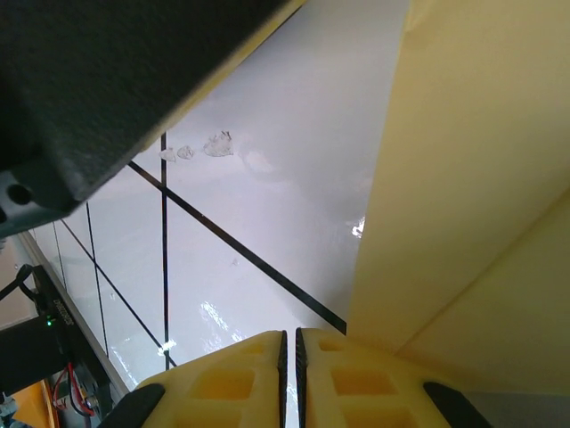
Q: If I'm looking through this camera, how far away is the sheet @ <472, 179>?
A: 6.0 centimeters
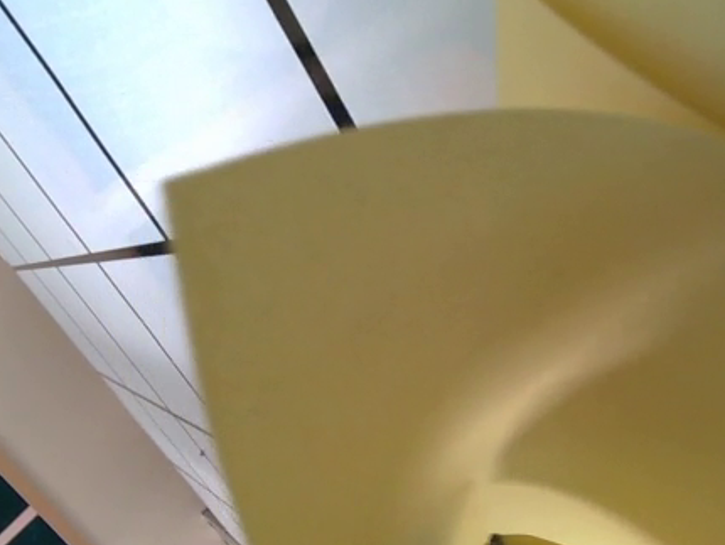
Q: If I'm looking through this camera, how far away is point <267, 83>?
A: 9.3 centimeters
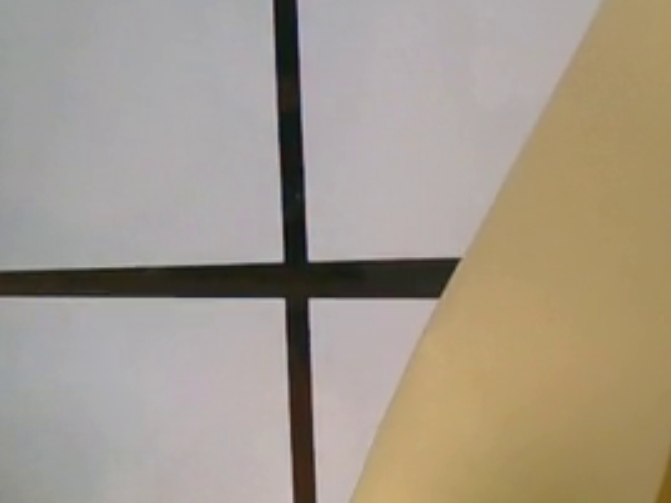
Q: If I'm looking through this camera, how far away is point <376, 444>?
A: 10.2 centimeters
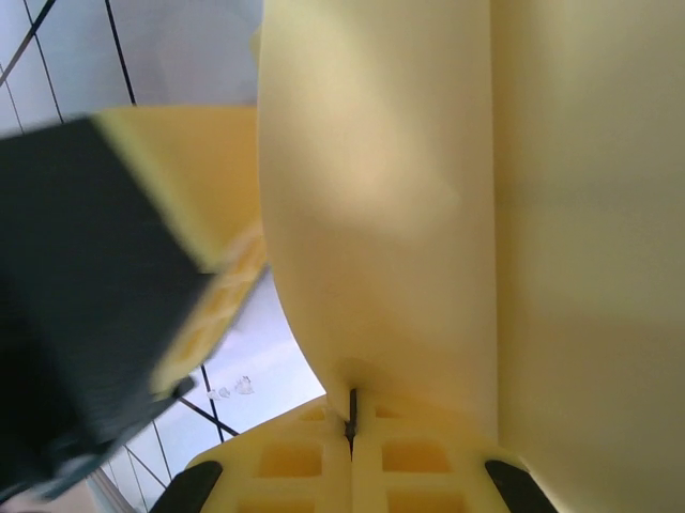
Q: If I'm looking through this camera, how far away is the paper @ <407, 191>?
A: 7.9 centimeters
